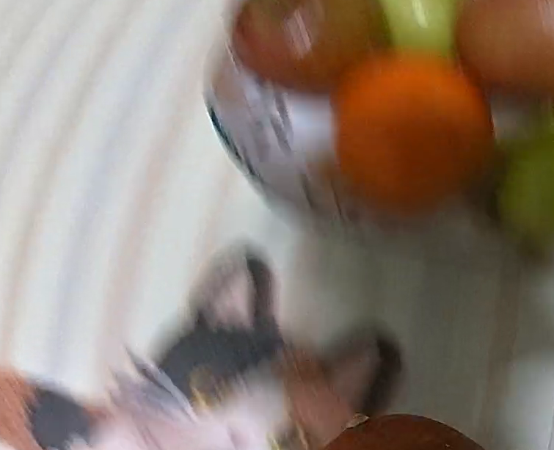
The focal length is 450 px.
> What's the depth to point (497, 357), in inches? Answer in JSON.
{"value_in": 7.3}
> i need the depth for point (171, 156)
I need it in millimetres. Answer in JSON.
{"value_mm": 221}
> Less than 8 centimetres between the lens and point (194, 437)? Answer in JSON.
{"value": false}
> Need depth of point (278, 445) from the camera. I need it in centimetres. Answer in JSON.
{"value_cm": 17.9}
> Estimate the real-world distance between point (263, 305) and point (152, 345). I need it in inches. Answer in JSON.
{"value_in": 2.1}
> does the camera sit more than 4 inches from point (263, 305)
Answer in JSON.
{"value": true}
